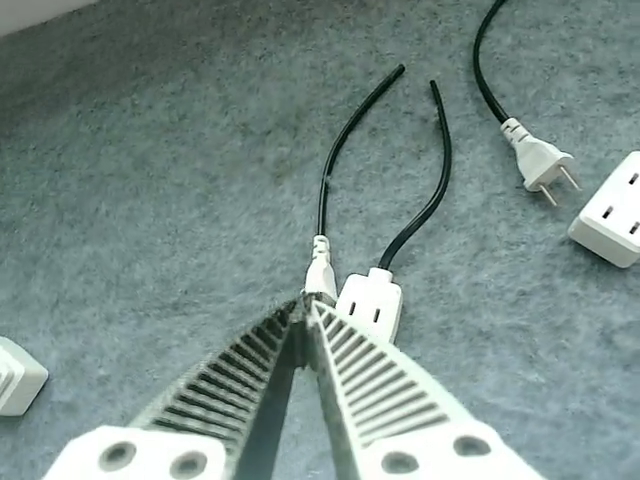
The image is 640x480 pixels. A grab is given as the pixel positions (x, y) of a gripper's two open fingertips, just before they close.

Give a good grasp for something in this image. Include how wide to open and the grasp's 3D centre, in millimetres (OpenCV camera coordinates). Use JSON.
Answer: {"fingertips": [[471, 125], [527, 106]], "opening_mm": 31, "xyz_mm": [99, -68, 250]}

